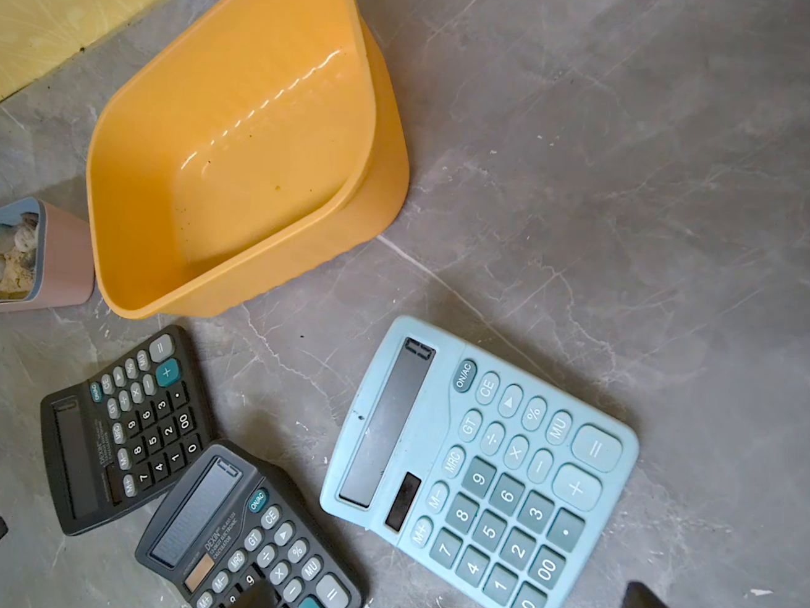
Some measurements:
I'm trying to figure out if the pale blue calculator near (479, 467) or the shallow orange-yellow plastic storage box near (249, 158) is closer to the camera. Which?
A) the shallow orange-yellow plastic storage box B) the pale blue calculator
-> B
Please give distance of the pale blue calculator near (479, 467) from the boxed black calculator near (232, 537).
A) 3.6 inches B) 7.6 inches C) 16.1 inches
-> B
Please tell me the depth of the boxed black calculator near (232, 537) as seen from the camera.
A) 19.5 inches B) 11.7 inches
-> B
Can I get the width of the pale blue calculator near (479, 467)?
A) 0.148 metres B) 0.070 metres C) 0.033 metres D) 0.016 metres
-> A
